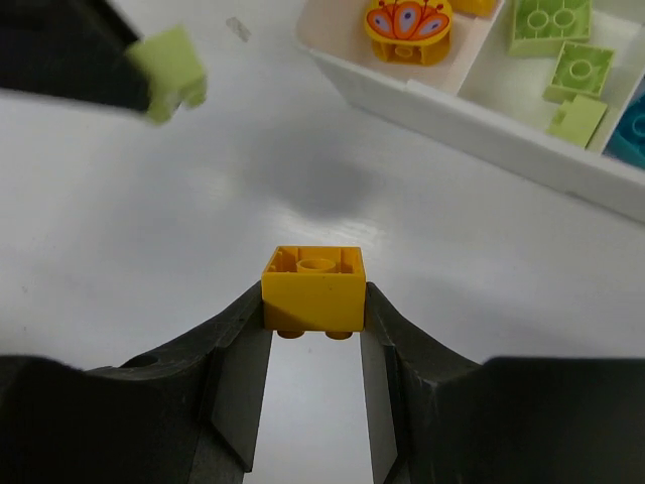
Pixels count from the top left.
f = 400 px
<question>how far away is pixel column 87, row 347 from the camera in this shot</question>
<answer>Roughly 14.8 in</answer>
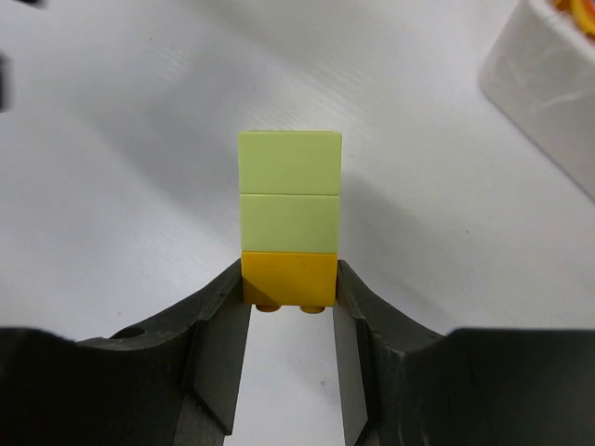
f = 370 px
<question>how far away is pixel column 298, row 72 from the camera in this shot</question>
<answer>Roughly 8.9 in</answer>
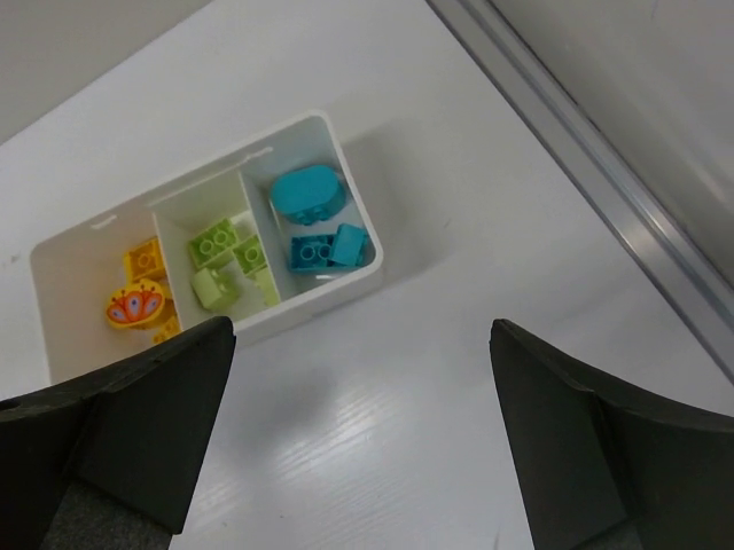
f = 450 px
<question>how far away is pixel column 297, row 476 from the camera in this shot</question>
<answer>Roughly 15.2 in</answer>
